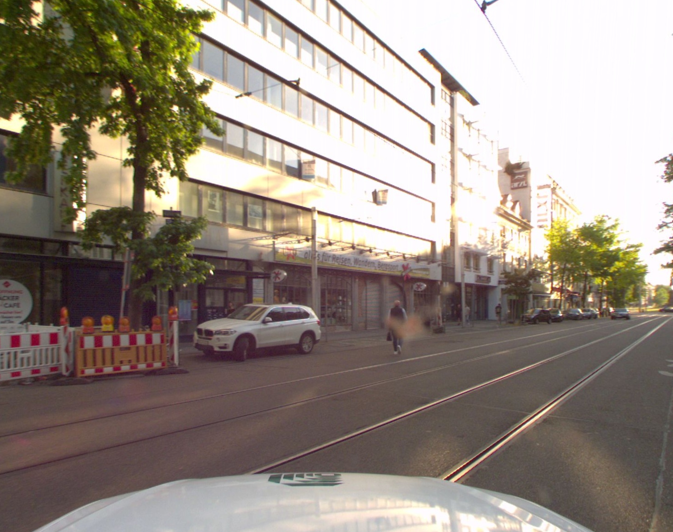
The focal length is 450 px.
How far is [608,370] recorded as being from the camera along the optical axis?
11.8 meters

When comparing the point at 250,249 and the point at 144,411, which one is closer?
the point at 144,411

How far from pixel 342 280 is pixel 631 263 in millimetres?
71712

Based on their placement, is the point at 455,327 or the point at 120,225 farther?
the point at 455,327

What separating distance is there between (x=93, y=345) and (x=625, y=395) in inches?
417

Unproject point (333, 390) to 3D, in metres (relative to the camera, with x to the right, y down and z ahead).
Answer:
(-0.09, 2.38, 8.43)

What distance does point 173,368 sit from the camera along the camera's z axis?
11191 millimetres

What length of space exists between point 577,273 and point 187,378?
56.2 meters

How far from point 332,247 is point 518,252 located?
121 feet

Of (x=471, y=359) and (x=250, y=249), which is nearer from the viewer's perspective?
(x=471, y=359)

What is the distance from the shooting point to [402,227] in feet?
105

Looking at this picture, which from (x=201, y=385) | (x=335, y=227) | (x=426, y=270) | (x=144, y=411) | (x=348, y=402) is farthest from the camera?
(x=426, y=270)

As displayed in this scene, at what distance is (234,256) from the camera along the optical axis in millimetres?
19527

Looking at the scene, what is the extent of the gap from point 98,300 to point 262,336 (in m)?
6.24

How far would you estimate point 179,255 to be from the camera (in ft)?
36.5

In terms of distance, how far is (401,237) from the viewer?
33029 mm

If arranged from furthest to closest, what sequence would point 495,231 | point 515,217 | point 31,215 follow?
point 515,217 > point 495,231 > point 31,215

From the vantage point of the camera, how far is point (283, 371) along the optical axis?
11.3 m

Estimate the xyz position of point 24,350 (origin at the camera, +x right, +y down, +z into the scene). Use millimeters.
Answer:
(-6610, 1746, 8754)

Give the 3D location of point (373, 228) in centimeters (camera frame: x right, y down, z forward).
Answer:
(224, -230, 2930)

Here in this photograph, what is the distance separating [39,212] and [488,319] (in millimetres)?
43850

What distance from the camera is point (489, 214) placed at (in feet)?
157

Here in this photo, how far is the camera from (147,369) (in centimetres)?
1013
